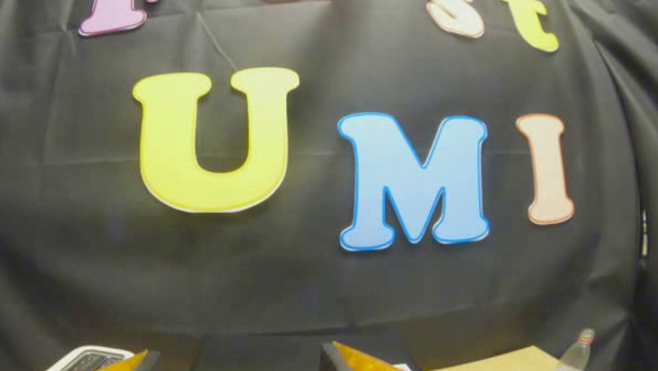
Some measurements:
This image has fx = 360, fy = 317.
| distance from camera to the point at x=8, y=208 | 0.524 m |
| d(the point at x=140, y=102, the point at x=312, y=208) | 0.431 m |
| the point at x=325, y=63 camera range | 0.716 m |
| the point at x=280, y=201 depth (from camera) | 0.679 m |
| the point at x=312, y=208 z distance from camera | 0.691 m |
